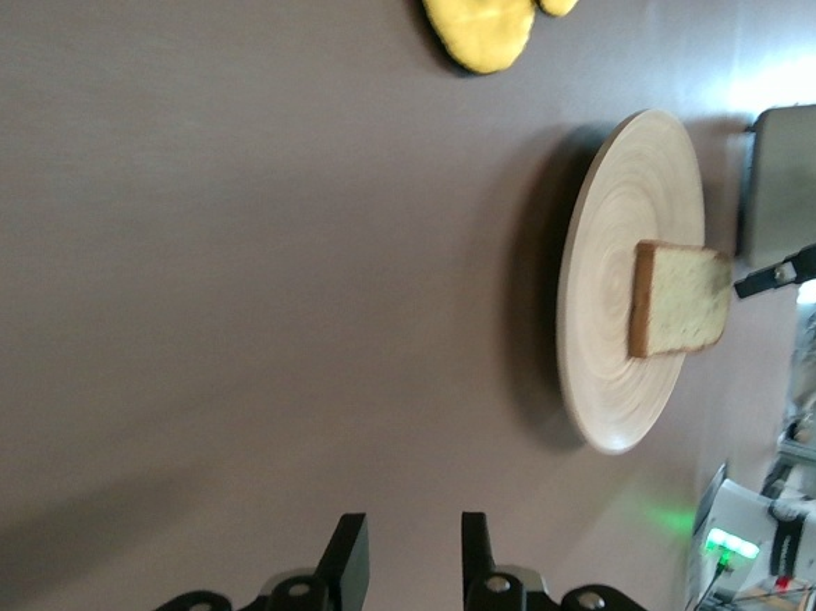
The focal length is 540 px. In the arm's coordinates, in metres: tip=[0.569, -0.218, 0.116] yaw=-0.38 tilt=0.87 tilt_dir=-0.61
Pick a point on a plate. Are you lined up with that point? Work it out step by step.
Plate: at (642, 188)
Where the gripper would land if lowered straight down: (226, 438)
Gap right in the picture ≈ 0.397 m
Gap up in the picture ≈ 0.105 m
Picture right, in the arm's axes = (cos(yaw), sin(yaw)) = (cos(-0.38), sin(-0.38)) = (0.929, -0.371)
Picture up, in the arm's axes = (-sin(yaw), cos(yaw)) = (0.371, 0.929)
Move = gap right * picture right + gap up * picture up = 0.397 * (0.929, -0.371) + 0.105 * (0.371, 0.929) = (0.408, -0.050) m
Goal = tip + move = (0.569, -0.218) + (0.408, -0.050) = (0.977, -0.268) m
Distance to move = sqrt(0.408^2 + (-0.050)^2) = 0.411 m
Lined up (within 0.02 m)? 0.411 >= 0.02, so no
